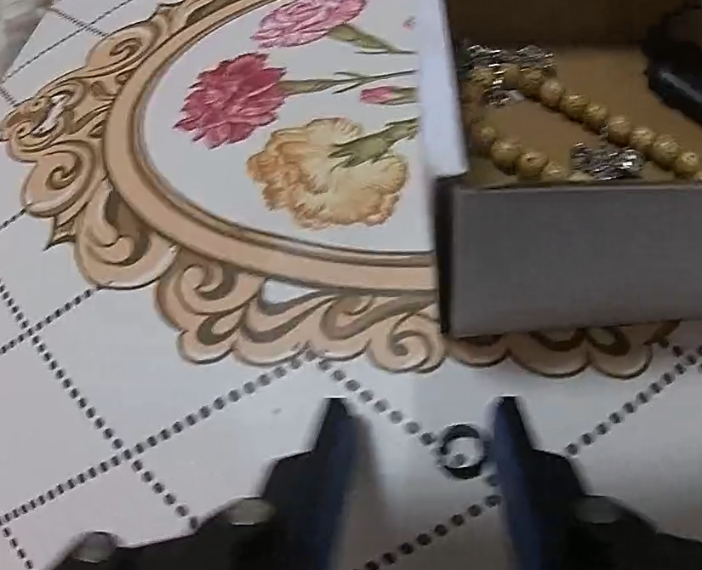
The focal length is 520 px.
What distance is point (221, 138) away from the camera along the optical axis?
0.180 m

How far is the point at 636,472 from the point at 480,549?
45 millimetres

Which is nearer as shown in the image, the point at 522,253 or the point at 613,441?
the point at 522,253

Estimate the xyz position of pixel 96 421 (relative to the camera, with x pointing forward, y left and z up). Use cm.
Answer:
(14.4, 7.9, -4.2)

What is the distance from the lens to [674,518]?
0.347ft

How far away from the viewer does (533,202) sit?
7.5 centimetres

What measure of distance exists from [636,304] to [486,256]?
51 millimetres

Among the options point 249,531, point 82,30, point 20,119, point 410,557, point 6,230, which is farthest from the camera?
point 82,30

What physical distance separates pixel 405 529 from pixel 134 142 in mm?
167

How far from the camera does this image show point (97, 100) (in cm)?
20.5

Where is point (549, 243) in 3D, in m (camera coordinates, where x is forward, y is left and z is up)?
(0.087, -0.035, 0.007)

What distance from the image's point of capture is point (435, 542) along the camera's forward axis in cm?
11.6

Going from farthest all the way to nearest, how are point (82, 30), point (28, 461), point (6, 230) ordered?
1. point (82, 30)
2. point (6, 230)
3. point (28, 461)

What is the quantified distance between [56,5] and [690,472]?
388mm

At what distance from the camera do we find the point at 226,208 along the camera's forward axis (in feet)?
0.547

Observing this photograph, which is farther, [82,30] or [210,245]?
[82,30]

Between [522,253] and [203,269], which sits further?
[203,269]

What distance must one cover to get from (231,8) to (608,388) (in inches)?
8.72

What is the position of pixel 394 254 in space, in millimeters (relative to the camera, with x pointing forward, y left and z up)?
(150, -12, 9)

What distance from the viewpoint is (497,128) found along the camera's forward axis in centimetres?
15.9

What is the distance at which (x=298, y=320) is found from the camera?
14.6 cm

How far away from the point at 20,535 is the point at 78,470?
36 millimetres

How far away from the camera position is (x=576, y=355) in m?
0.129
